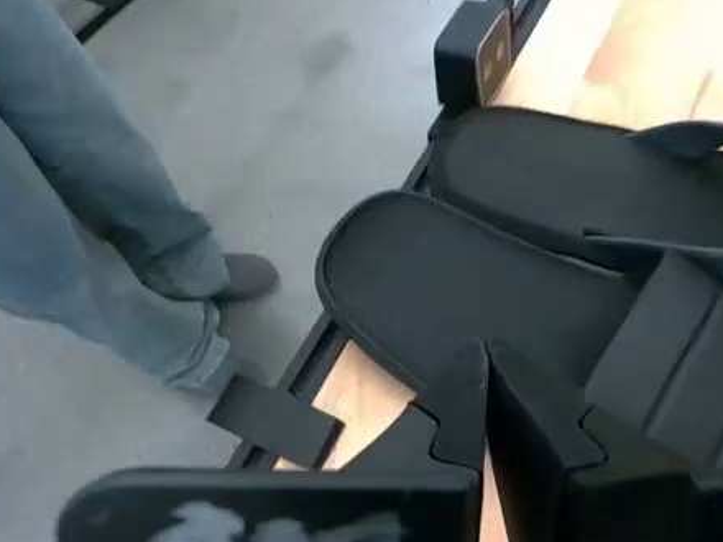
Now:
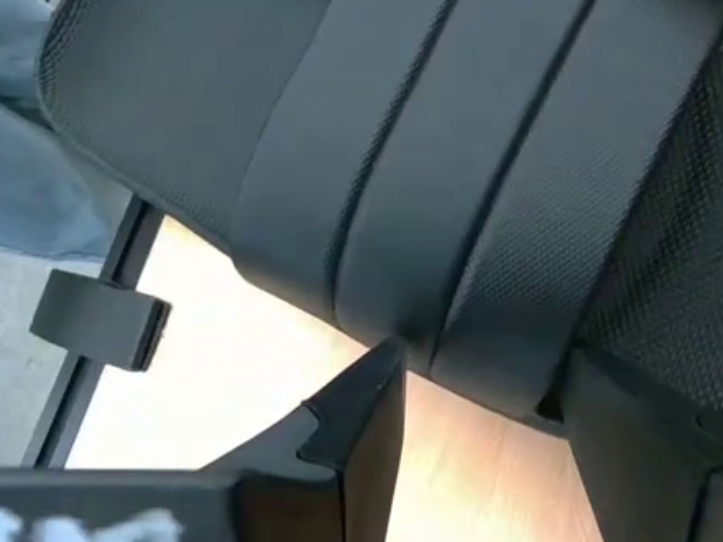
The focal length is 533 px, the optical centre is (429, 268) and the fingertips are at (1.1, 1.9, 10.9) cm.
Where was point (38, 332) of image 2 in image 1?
[214, 420]
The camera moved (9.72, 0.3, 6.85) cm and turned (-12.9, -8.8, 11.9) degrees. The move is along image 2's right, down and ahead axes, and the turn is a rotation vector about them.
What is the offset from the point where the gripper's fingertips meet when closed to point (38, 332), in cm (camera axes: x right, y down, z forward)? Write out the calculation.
Match in image 1: (214, 420)
Lens distortion: small
With the camera's turn undone = (214, 420) rotated by (12.9, 8.8, -11.9) degrees = (332, 322)
Disparity in x = 332 - 38 = 294 px
Pixels from centre = 332 - 429 = -97 px
Depth = (focal length × move right - pixels from centre × move ahead) / disparity = (533 × 9.72 - (-97) × 6.85) / 294 = (5180.76 - (-664.45)) / 294 = 5845.21 / 294 = 19.9 cm
Right of the camera ≈ -14.8 cm
Down from the camera ≈ 2.4 cm
From the fingertips = (right, down, depth) - fingertips = (-14.8, 2.4, 19.9) - (1.1, 1.9, 10.9) = (-15.9, 0.5, 9.0) cm
Between the fingers? no
